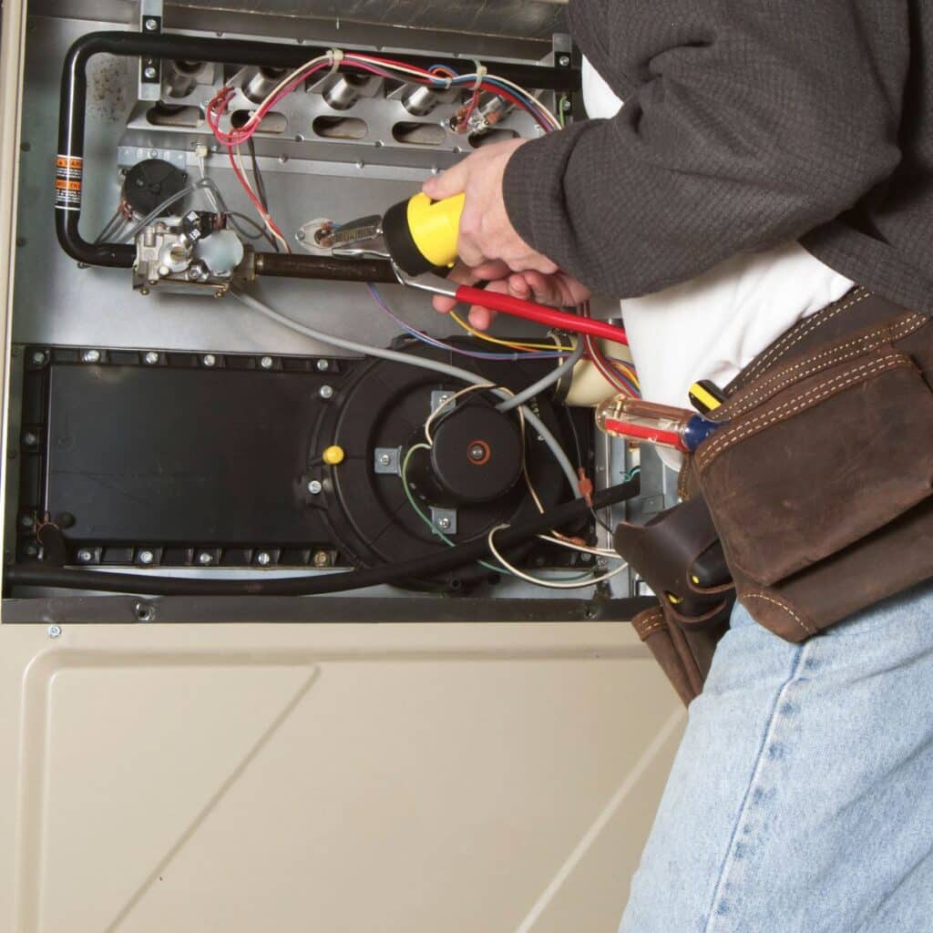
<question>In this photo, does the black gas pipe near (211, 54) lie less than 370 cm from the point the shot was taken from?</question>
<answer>Yep</answer>
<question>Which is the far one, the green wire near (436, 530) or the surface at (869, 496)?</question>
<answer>The farther one is the green wire near (436, 530).</answer>
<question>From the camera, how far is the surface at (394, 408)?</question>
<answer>I'd estimate 165.3 cm.</answer>
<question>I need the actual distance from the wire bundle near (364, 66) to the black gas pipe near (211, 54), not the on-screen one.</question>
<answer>About 13.1 cm.</answer>
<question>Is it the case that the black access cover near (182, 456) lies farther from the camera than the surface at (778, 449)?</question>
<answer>Yep</answer>
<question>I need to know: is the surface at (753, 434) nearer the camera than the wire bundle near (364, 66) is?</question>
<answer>Yep</answer>
